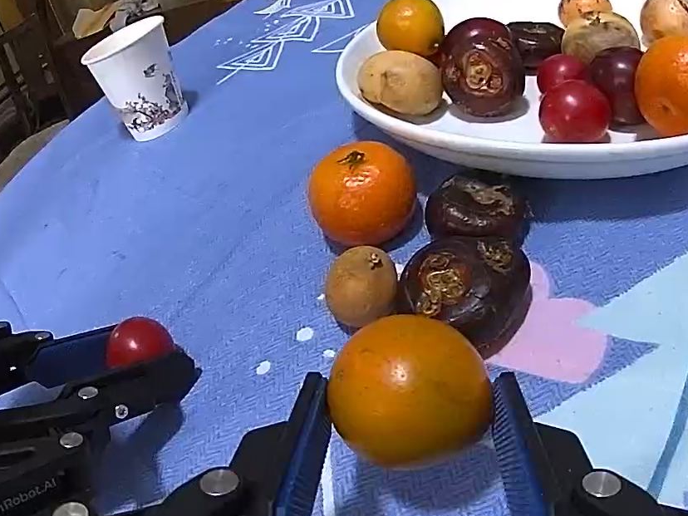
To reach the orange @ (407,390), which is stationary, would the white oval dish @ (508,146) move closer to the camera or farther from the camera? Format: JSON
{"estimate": "closer"}
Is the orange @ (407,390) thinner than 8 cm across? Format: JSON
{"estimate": true}
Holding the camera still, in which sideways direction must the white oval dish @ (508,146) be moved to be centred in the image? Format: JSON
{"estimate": "left"}
